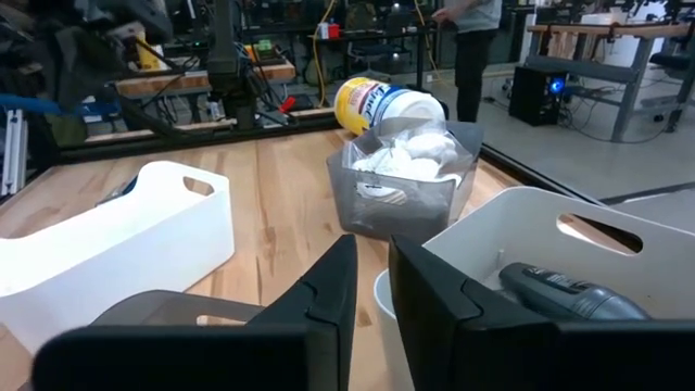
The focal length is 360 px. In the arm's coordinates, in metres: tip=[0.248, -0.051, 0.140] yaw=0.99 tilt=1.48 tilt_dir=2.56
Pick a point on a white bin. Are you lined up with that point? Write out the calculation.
White bin: pixel (510, 232)
Spot straight below the gripper: below the image
Offset right in the image ≈ 0.128 m
Offset up in the image ≈ 0.180 m
Image right, in the arm's axes = (cos(yaw), sin(yaw)) = (cos(0.99), sin(0.99)) = (0.549, 0.836)
Image up, in the arm's axes = (-sin(yaw), cos(yaw)) = (-0.836, 0.549)
Move = offset right × image right + offset up × image up = 0.128 × (0.549, 0.836) + 0.180 × (-0.836, 0.549) = (-0.080, 0.206) m
Target = tip + move = (0.248, -0.051) + (-0.080, 0.206) = (0.168, 0.155) m
Distance to move = √((-0.080)² + 0.206²) = 0.221 m
Lined up (within 0.02 m)? 0.221 ≥ 0.02, so no
